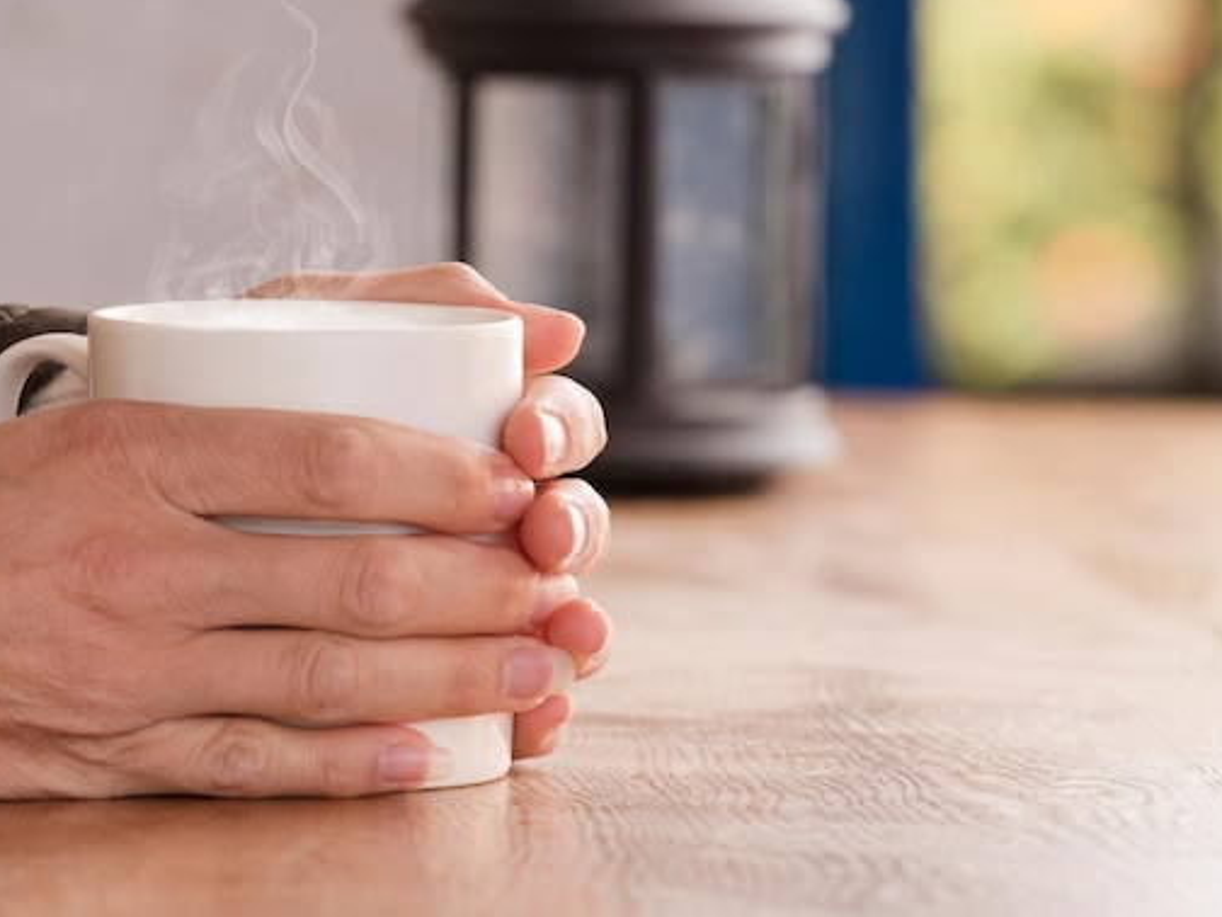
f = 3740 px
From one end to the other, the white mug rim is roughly 8.3 cm.
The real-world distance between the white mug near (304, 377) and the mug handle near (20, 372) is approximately 8.2 cm.
